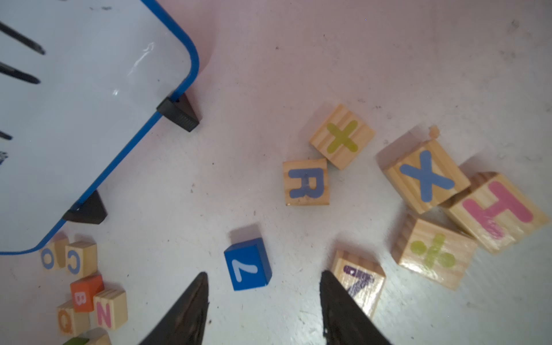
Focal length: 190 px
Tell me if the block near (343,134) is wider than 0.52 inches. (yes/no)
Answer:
yes
